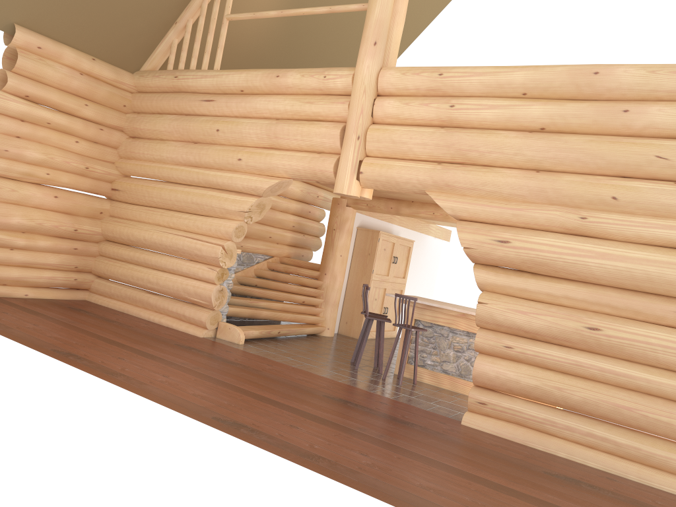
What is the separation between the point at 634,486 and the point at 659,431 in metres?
0.65

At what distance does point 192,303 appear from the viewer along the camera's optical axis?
997cm

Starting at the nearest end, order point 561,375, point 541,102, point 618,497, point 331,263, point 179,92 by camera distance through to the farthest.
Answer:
point 618,497 → point 561,375 → point 541,102 → point 179,92 → point 331,263

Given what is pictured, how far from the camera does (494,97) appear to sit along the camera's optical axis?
7537 millimetres

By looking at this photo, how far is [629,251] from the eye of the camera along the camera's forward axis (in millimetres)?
6375

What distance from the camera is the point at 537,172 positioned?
706cm

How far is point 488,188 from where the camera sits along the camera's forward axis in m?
7.29

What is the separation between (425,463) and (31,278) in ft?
25.8

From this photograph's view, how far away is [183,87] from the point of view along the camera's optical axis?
1047 cm

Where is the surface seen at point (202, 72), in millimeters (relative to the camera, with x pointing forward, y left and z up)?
(10226, 2358, 3165)

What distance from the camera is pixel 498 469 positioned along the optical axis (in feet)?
18.4

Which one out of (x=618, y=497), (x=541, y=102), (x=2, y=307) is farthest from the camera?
(x=2, y=307)

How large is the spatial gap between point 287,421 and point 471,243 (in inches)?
123

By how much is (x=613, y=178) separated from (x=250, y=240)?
24.0ft

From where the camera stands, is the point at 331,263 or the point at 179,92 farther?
the point at 331,263

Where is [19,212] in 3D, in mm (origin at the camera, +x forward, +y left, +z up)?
(9754, 5307, 687)

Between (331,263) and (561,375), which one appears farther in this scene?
(331,263)

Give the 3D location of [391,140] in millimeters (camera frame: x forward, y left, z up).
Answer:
(8061, -741, 1550)

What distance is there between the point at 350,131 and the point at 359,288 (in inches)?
204

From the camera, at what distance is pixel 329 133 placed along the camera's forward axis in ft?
28.2

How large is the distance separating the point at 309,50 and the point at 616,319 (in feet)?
30.8

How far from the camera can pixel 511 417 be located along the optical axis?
22.5 ft

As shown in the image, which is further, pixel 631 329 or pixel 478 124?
pixel 478 124
